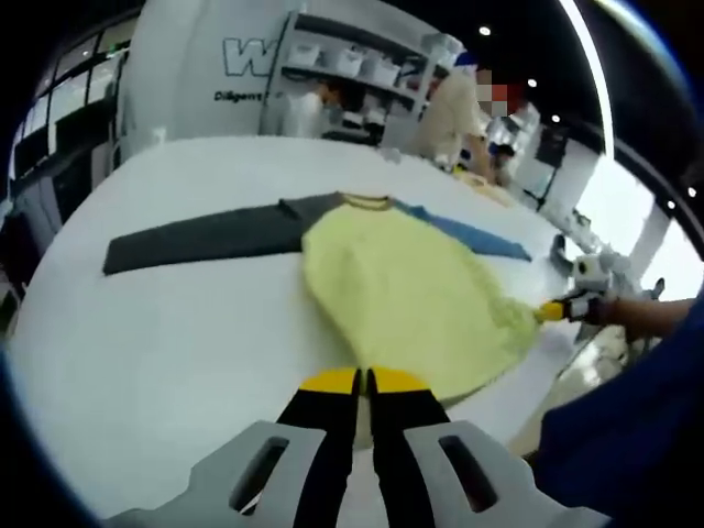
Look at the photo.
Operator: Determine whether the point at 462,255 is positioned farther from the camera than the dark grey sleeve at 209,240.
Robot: Yes
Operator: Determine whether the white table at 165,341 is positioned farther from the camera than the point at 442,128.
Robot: No
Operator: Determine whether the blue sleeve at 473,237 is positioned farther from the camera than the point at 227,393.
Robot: Yes
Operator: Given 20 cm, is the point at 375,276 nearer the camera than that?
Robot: No
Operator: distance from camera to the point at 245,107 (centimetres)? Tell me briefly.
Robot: The depth of the point at 245,107 is 188.0 cm.
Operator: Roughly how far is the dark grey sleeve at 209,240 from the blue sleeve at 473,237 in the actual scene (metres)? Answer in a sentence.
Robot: The Euclidean distance from the dark grey sleeve at 209,240 to the blue sleeve at 473,237 measures 0.558 m.
